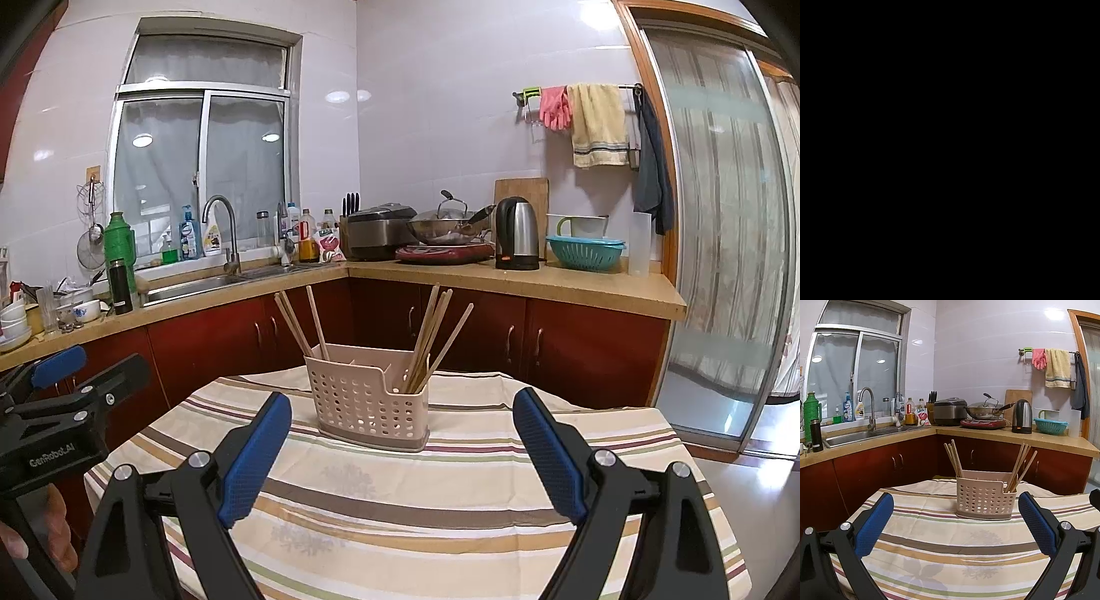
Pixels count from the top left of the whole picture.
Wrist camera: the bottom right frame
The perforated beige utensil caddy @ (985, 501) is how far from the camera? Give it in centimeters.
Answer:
42.7 centimeters
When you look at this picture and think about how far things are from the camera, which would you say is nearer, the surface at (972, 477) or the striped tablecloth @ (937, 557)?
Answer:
the striped tablecloth @ (937, 557)
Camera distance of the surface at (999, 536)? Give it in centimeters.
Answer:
36.6 centimeters
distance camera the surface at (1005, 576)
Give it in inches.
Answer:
9.2 inches
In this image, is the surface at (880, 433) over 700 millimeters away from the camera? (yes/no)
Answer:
yes
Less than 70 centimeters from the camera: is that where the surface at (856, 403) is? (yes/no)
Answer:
no
